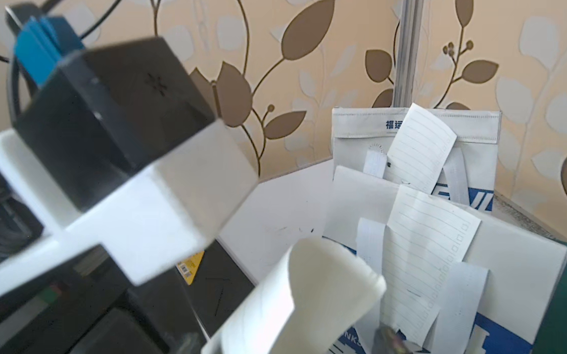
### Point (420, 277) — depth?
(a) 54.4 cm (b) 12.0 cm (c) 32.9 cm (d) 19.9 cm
(c)

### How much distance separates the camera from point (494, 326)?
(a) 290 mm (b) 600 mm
(a)

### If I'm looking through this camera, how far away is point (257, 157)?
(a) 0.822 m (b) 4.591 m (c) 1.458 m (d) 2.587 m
(a)

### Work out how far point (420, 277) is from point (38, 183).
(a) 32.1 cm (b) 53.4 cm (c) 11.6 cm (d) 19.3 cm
(a)

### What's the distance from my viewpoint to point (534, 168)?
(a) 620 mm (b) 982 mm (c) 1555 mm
(a)

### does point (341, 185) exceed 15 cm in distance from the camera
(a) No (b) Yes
(b)

